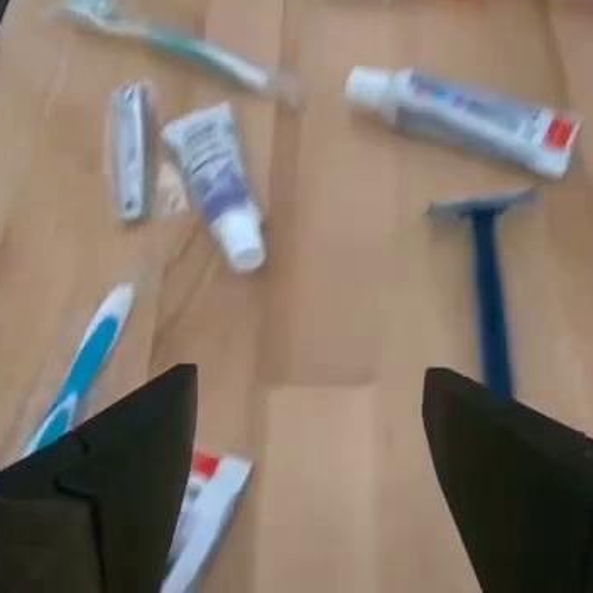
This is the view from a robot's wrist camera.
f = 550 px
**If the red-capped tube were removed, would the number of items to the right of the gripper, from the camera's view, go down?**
yes

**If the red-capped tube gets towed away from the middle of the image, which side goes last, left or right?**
left

